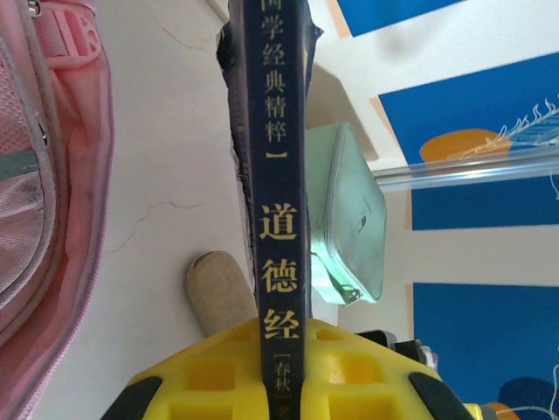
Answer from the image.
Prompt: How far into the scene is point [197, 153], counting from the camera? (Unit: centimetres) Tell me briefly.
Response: I'd estimate 36.2 centimetres.

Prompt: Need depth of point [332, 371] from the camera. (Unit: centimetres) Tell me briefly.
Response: Somewhere near 7.0 centimetres.

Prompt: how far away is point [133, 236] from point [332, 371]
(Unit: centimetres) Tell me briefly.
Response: Around 25.4 centimetres.

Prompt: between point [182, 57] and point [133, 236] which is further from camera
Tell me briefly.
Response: Point [182, 57] is the more distant one.

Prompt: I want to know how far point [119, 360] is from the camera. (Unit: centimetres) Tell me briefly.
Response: It's about 26.5 centimetres away.

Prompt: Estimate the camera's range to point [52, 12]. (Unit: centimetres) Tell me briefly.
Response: Depth: 19.0 centimetres.

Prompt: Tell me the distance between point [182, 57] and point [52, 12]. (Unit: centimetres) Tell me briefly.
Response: Roughly 17.4 centimetres in a straight line.

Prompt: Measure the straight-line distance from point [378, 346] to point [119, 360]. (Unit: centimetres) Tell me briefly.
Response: Around 25.7 centimetres.

